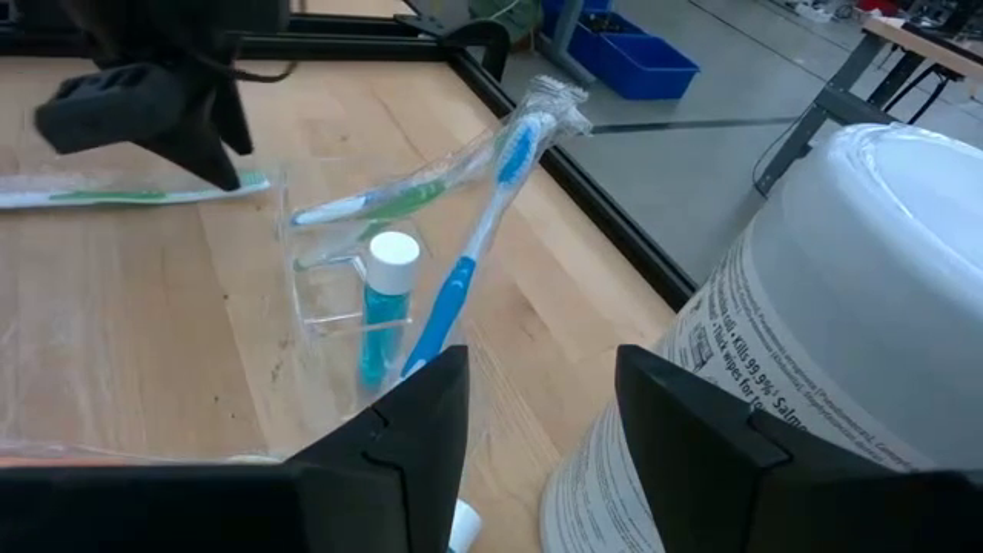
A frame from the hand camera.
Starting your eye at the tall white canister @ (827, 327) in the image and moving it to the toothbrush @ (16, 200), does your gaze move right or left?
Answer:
Left
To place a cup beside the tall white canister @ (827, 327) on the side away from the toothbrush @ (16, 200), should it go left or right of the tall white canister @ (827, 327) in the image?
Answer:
Right
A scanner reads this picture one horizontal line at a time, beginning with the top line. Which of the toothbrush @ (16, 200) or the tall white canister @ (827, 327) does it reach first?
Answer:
The toothbrush
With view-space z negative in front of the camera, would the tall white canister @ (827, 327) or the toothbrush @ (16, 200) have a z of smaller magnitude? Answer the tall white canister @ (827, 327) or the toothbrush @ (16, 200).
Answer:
The tall white canister
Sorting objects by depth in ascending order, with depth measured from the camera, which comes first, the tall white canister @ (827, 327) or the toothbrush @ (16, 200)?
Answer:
The tall white canister
